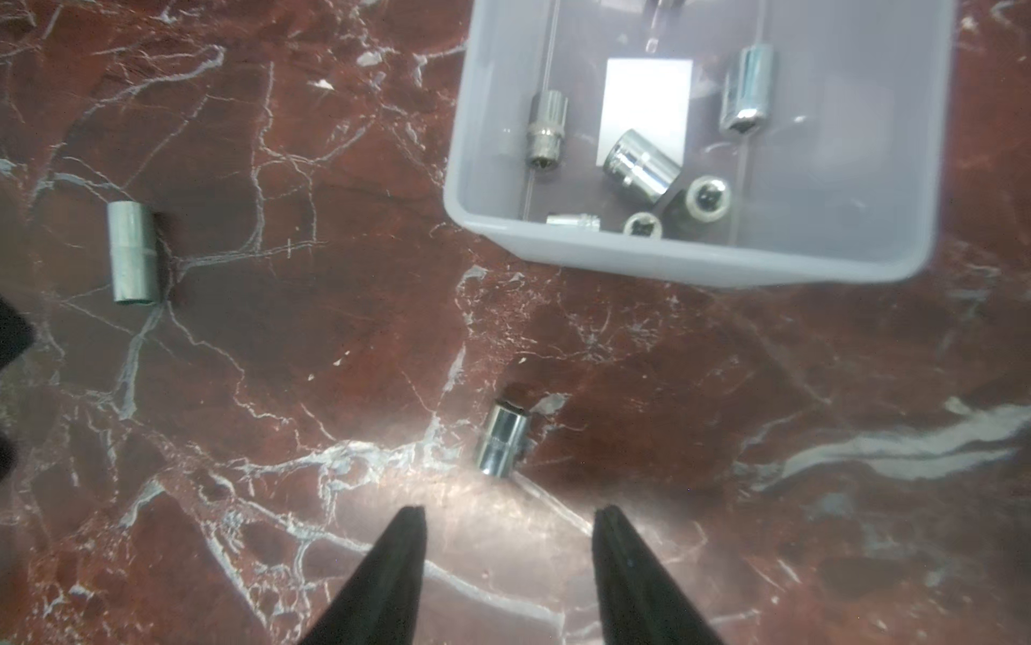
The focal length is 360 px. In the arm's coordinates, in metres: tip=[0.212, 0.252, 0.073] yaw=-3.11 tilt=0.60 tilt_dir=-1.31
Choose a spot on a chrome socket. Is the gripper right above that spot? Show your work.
Chrome socket: at (502, 440)
Spot straight below the gripper: (530, 462)
Offset right in the picture ~ -0.010 m
Offset up in the picture ~ 0.010 m
Picture right, in the arm's axes = (cos(yaw), sin(yaw)) = (cos(-3.11), sin(-3.11)) = (-1.000, -0.032)
Picture up, in the arm's axes = (-sin(yaw), cos(yaw)) = (0.032, -1.000)
Move = offset right * picture right + offset up * picture up = -0.010 * (-1.000, -0.032) + 0.010 * (0.032, -1.000) = (0.010, -0.010) m
Goal = tip + move = (0.212, 0.252) + (0.010, -0.010) = (0.222, 0.242) m
Distance to move = sqrt(0.010**2 + (-0.010)**2) = 0.014 m
Lined up (within 0.02 m)? 0.014 < 0.02, so yes
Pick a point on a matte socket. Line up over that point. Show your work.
Matte socket: at (132, 260)
Spot straight below the gripper: (530, 462)
Offset right in the picture ~ -0.197 m
Offset up in the picture ~ 0.085 m
Picture right, in the arm's axes = (cos(yaw), sin(yaw)) = (cos(-3.11), sin(-3.11)) = (-1.000, -0.032)
Picture up, in the arm's axes = (-sin(yaw), cos(yaw)) = (0.032, -1.000)
Move = offset right * picture right + offset up * picture up = -0.197 * (-1.000, -0.032) + 0.085 * (0.032, -1.000) = (0.200, -0.079) m
Goal = tip + move = (0.212, 0.252) + (0.200, -0.079) = (0.412, 0.173) m
Distance to move = sqrt(0.200**2 + (-0.079)**2) = 0.215 m
Already lined up (within 0.02 m)? 0.215 >= 0.02, so no
